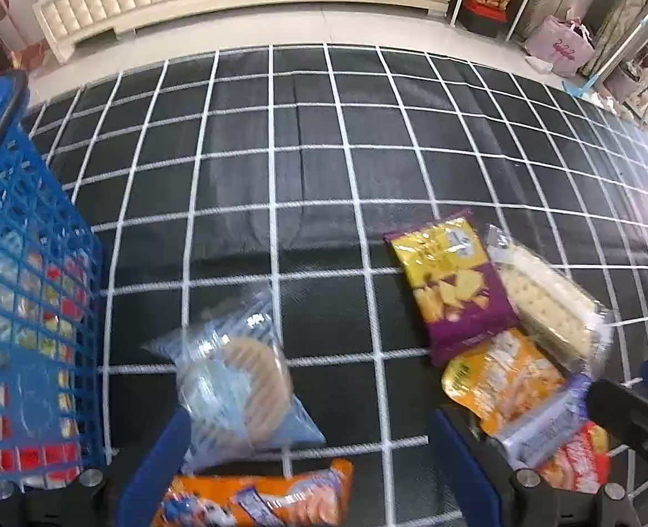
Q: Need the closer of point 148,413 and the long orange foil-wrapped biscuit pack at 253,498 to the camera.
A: the long orange foil-wrapped biscuit pack at 253,498
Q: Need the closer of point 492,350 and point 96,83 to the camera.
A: point 492,350
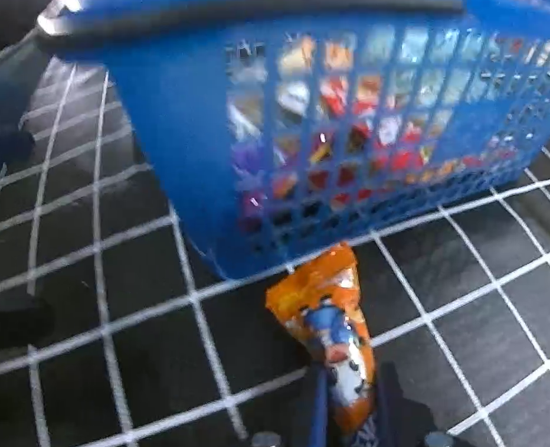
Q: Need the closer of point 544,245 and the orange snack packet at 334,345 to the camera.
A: the orange snack packet at 334,345
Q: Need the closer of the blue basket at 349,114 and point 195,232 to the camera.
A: the blue basket at 349,114
